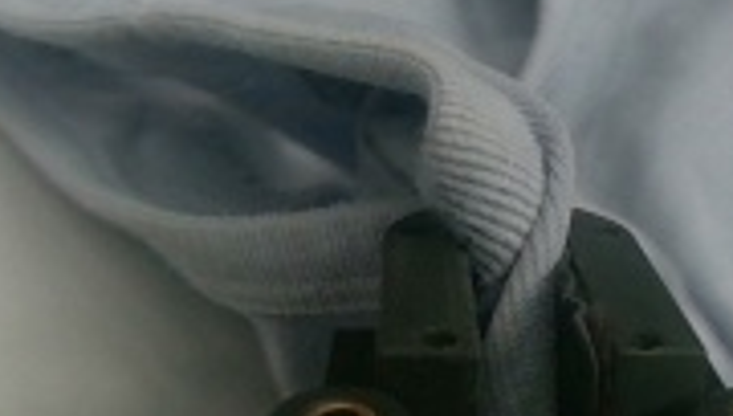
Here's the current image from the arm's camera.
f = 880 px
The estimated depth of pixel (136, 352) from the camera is 18.4 cm.
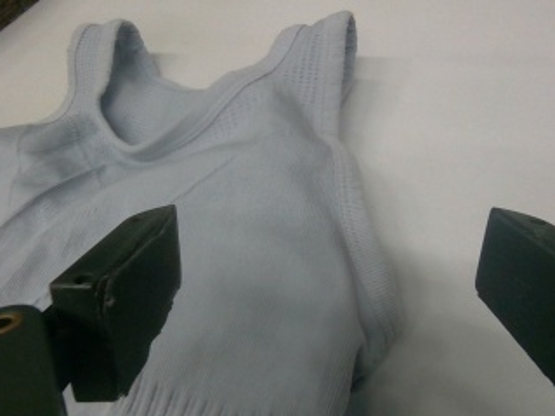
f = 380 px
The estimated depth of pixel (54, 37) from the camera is 38.3 cm.
